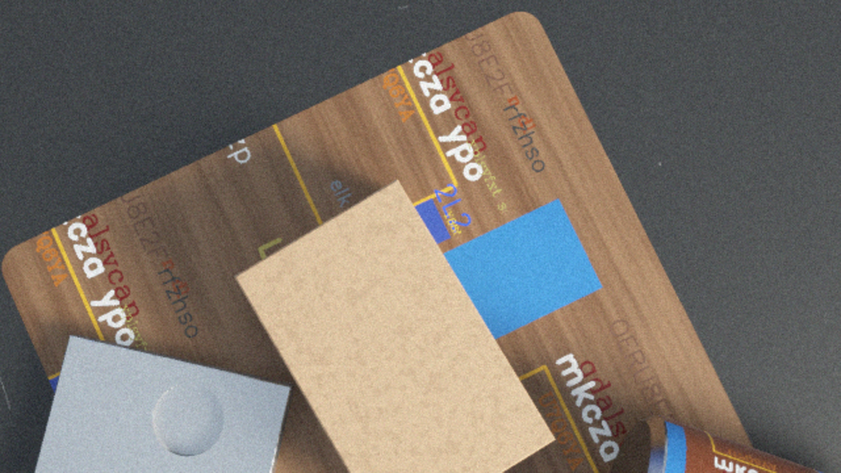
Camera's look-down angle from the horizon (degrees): 85°
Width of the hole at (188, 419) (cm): 3.1 cm
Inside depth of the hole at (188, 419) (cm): 0.4 cm
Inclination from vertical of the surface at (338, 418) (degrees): 90°
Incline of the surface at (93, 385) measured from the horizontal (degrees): 0°
